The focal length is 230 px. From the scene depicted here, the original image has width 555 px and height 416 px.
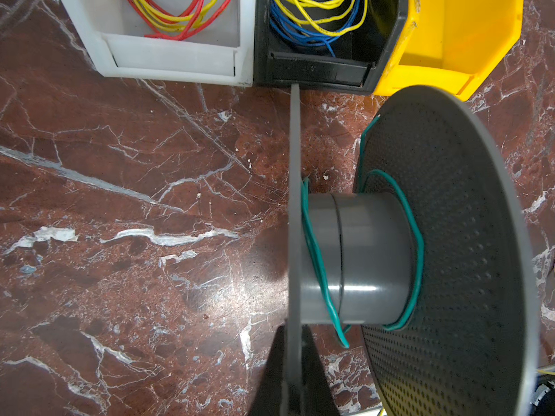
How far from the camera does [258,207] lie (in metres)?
0.256

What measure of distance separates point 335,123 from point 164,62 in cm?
17.0

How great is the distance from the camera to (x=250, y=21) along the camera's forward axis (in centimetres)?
17.7

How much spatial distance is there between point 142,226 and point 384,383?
239 mm

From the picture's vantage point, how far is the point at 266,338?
273mm

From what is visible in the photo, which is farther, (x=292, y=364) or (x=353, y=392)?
(x=353, y=392)

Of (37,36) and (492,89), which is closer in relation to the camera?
(37,36)

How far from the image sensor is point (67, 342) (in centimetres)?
24.1

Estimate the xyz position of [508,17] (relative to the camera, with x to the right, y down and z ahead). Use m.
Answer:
(0.217, -0.167, 0.201)

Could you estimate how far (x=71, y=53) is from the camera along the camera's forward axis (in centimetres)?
21.7

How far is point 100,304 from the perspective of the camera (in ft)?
0.793

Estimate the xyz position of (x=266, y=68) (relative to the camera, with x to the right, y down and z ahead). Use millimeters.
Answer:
(-9, -114, 204)

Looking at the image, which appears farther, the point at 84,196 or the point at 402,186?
the point at 84,196

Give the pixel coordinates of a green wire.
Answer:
(419, 252)

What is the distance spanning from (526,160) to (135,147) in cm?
50.1

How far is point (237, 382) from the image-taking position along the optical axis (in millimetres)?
272

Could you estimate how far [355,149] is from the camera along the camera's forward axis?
0.873 ft

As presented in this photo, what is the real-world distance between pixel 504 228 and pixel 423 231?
4.3 centimetres
